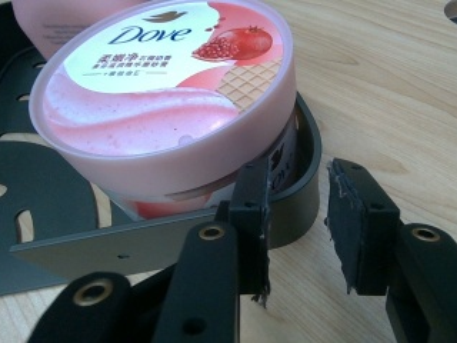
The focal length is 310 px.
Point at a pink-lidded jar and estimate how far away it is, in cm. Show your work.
Position in the image: (163, 93)
Endpoints: (32, 119), (294, 97)
Size in the image = √((294 − 32)² + (119 − 97)²) = 263 px
Physical size ≈ 8.8 cm
Depth = focal length × physical size ÷ size in the image = 310 × 8.8 ÷ 263 = 10.4 cm
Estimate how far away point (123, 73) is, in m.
0.111
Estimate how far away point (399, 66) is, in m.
0.206
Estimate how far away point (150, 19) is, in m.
0.134
